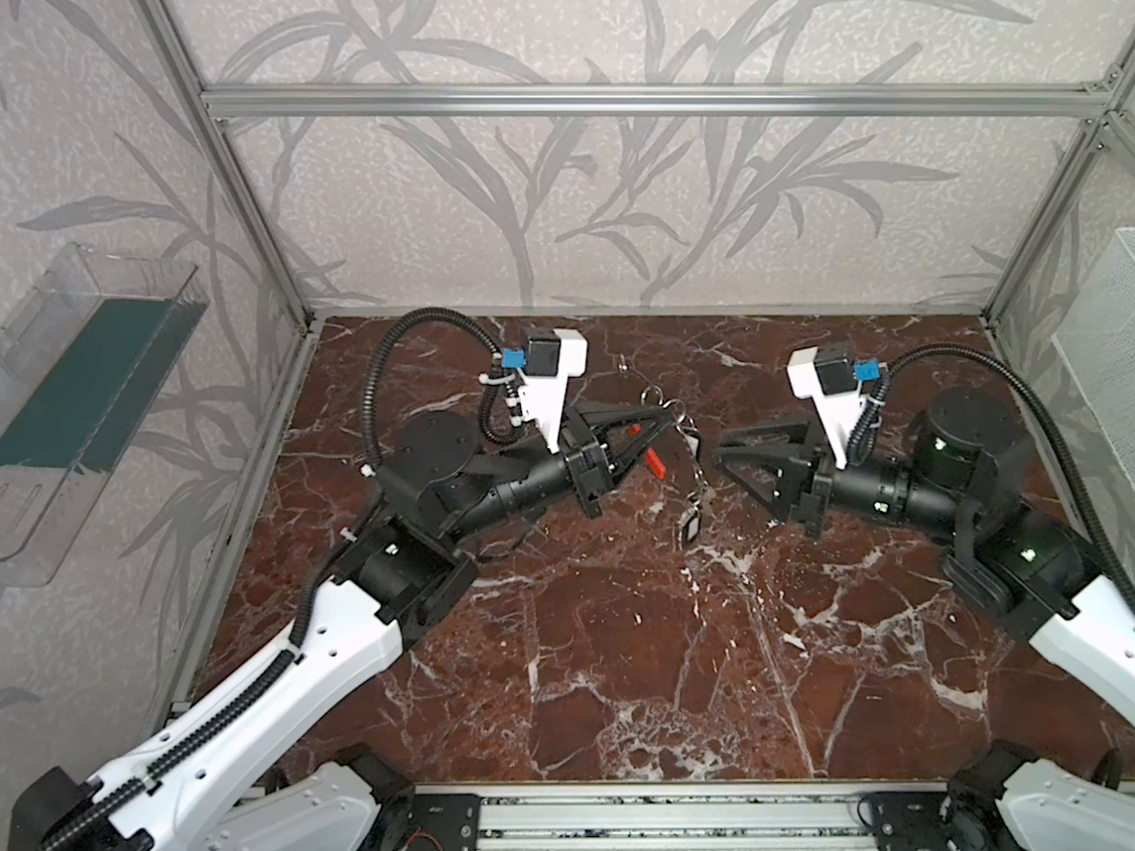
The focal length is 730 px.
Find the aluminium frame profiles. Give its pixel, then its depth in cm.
(224, 104), 95.7 cm
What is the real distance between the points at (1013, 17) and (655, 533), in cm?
79.8
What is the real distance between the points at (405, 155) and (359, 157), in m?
0.067
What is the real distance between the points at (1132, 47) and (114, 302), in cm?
125.0
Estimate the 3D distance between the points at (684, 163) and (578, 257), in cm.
23.7
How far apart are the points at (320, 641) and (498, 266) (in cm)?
81.9
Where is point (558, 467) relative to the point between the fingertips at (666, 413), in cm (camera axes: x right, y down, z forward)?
-8.8, 4.1, -4.6
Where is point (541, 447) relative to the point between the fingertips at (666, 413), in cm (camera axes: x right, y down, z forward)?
-10.2, 2.5, -4.2
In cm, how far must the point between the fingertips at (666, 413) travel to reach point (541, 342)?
13.3
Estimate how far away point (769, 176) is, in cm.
109.5
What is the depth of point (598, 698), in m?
0.843
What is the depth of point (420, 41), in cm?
92.9
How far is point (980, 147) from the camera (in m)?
1.058
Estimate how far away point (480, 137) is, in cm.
103.8
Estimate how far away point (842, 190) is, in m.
1.114
